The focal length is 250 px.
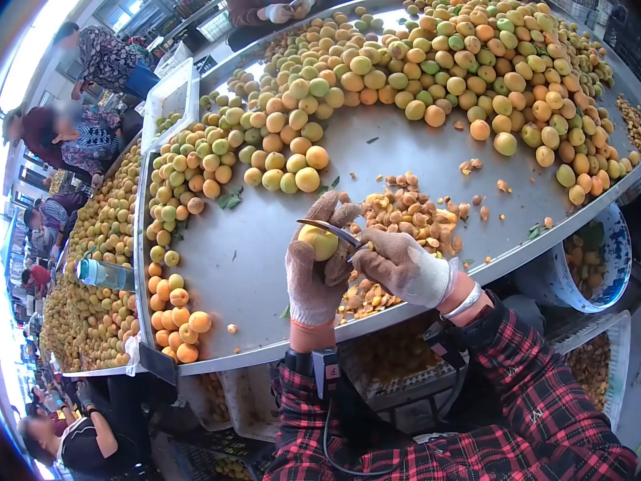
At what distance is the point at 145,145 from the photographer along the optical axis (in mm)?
752

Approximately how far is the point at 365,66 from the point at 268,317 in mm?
584

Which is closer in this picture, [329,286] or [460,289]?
[460,289]

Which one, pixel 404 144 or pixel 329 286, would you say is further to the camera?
pixel 404 144

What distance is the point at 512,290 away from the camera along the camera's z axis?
622 millimetres

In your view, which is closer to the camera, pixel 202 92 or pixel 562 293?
pixel 562 293

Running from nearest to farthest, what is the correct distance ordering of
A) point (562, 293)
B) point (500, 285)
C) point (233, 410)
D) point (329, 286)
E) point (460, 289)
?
point (460, 289) < point (329, 286) < point (562, 293) < point (500, 285) < point (233, 410)

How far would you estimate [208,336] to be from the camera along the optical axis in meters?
0.53

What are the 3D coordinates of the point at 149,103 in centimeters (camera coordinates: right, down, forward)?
(-77.7, -61.0, 77.9)

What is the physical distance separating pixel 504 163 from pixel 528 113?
6.04 inches

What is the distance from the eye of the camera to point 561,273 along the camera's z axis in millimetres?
339

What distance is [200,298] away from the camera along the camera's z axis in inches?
21.82

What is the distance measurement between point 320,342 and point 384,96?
0.53 meters

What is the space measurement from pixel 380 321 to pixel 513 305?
8.62 inches

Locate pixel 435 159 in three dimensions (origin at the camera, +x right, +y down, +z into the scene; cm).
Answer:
(23.6, -16.9, 45.2)

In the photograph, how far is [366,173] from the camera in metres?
0.48

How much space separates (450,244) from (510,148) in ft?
0.83

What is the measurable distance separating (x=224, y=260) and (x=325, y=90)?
1.493 feet

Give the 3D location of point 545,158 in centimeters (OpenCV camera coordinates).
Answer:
(45.5, -17.3, 32.3)

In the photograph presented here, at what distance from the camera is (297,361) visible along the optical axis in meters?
0.30

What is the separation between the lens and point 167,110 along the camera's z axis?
835mm

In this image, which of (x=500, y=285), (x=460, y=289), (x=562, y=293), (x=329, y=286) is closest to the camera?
(x=460, y=289)

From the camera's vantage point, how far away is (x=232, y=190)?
0.60 metres
